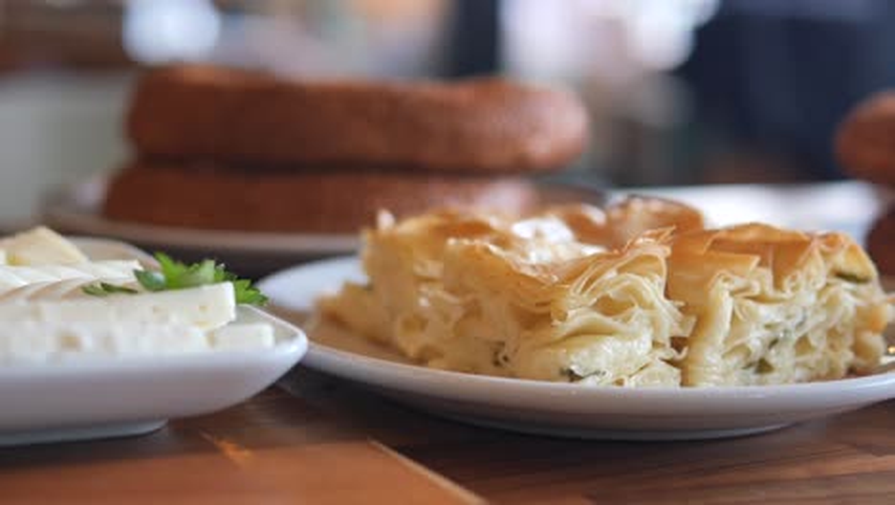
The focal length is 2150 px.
Input: What's the end-to-end length of the parsley garnish located at [184, 280] (mm)? Digits only.
Output: 40
Input: how far away is the parsley garnish located at [184, 280] from the camera in this shot
(in mm) Digits only.
Output: 469
Input: The flaky pastry slice located at [517, 299], length end to end (mm)? Digits only.
Output: 93
Input: What is the real-world size of the golden brown bread crust located at [354, 123] at its longest (mm)? Digits only.
Output: 181
